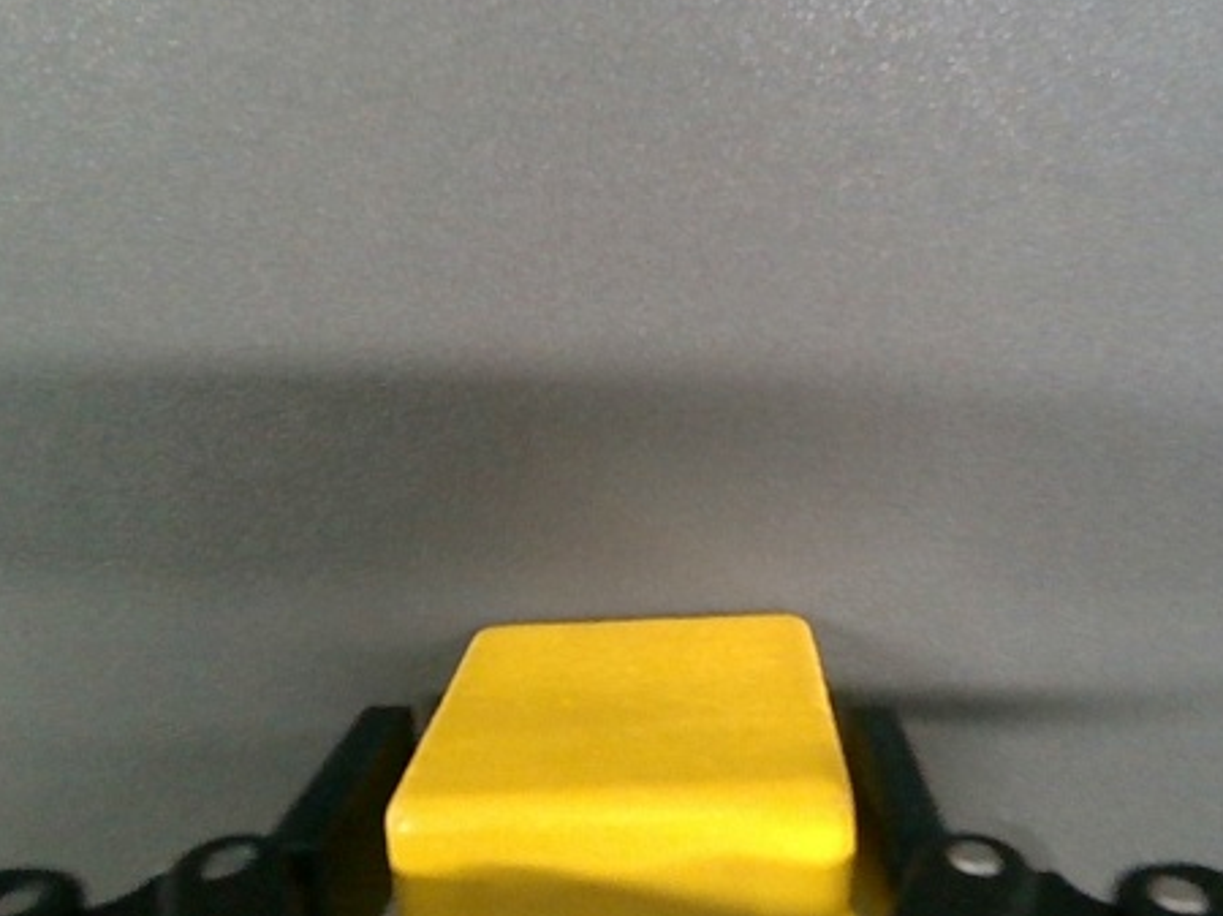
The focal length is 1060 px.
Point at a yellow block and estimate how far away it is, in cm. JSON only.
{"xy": [623, 814], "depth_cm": 11.2}
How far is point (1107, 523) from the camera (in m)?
0.155
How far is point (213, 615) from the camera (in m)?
0.155
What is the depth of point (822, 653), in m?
0.158
